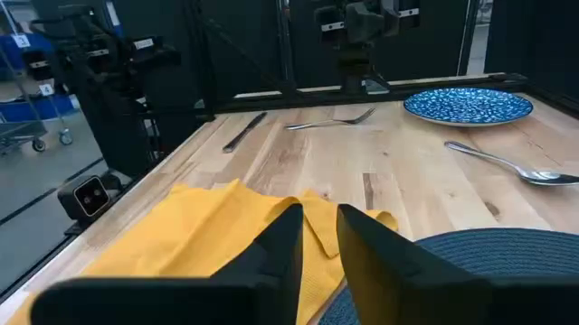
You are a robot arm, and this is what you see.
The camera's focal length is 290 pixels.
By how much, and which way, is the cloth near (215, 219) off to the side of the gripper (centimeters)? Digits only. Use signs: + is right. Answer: -10.2
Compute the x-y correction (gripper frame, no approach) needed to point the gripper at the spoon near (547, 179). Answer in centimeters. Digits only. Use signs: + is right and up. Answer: [+28.6, -7.7]
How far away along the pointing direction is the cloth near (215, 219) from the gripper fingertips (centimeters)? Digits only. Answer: 20.7
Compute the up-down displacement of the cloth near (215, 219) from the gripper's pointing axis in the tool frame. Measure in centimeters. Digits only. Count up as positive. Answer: -12.9
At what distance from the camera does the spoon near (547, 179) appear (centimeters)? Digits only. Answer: 33.3
